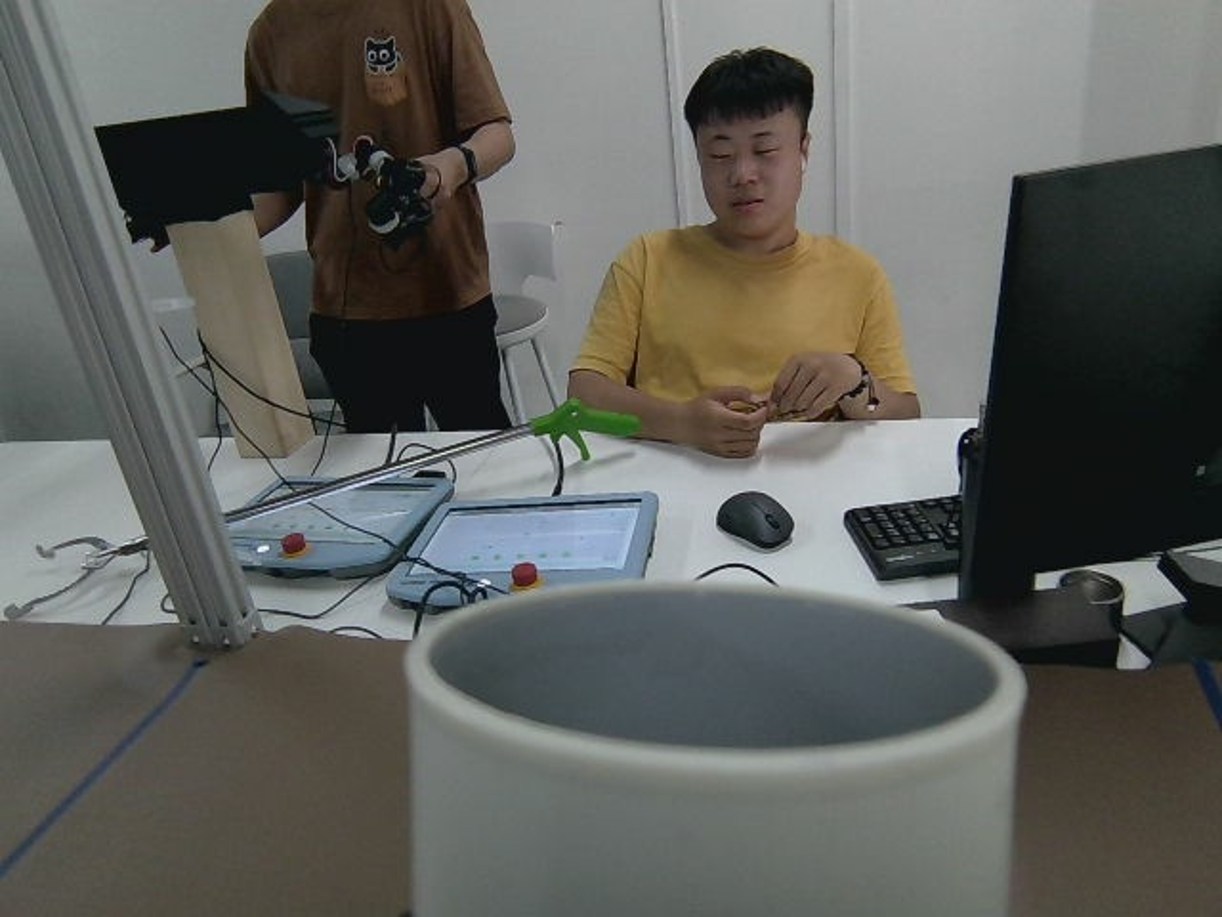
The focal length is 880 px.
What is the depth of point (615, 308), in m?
1.506
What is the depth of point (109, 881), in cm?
57.9
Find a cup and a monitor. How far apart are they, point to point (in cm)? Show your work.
Cup: at (829, 810), depth ~ 9.7 cm
Monitor: at (1093, 467), depth ~ 66.3 cm
Difference across the image ~ 33.8 cm
Depth difference = 66.3 - 9.7 = 56.6 cm
Straight-line distance = sqrt(difference across the image**2 + depth difference**2) = sqrt(33.8**2 + 56.6**2) = 65.9 cm
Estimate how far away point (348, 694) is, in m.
0.727
